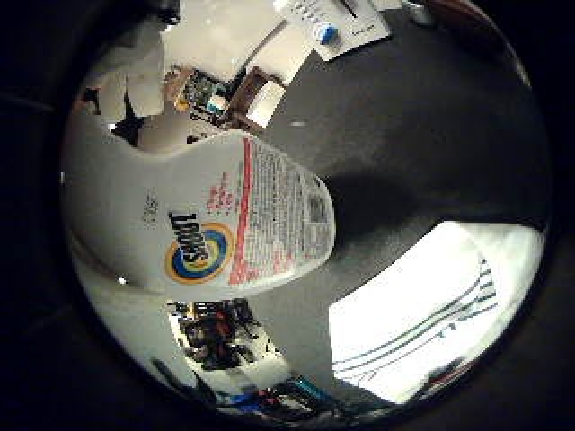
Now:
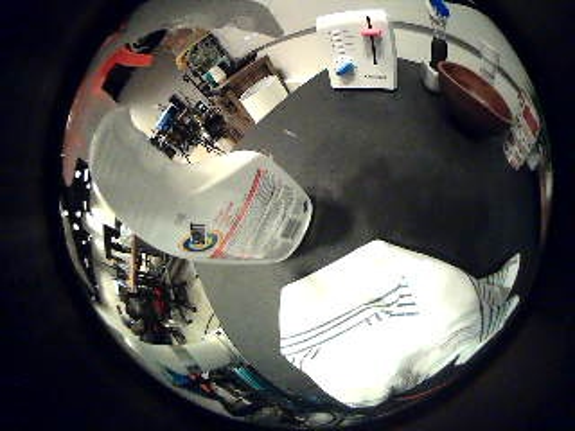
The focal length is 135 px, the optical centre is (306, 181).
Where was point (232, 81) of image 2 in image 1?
[233, 102]
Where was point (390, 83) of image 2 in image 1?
[382, 30]
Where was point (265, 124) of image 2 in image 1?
[271, 126]
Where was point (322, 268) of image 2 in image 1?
[374, 276]
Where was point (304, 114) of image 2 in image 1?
[306, 98]
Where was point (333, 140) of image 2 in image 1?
[345, 111]
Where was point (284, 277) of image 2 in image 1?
[329, 292]
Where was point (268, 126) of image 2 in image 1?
[275, 126]
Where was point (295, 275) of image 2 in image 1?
[342, 288]
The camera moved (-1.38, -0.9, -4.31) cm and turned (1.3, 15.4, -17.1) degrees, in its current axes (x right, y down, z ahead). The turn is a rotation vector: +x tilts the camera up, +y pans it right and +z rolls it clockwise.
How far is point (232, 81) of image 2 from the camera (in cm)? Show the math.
Match in image 1: (233, 102)
Lens distortion: too large to triangulate
Estimated depth: about 68.0 cm
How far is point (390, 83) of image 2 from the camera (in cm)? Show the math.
Match in image 1: (382, 30)
Lens distortion: too large to triangulate
Estimated depth: about 21.7 cm
